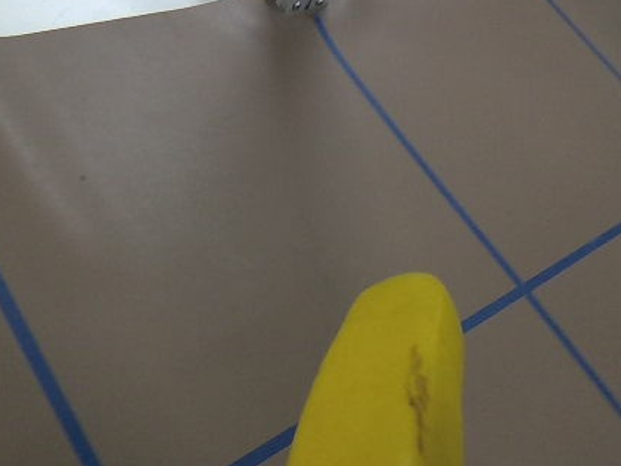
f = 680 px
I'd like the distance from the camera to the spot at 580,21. About 36.2 inches.
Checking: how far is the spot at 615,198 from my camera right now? About 29.4 inches.
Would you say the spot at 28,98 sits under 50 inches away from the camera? Yes.
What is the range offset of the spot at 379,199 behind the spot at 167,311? About 5.0 inches.
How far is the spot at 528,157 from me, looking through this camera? About 28.8 inches.
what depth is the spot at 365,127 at About 26.3 inches.
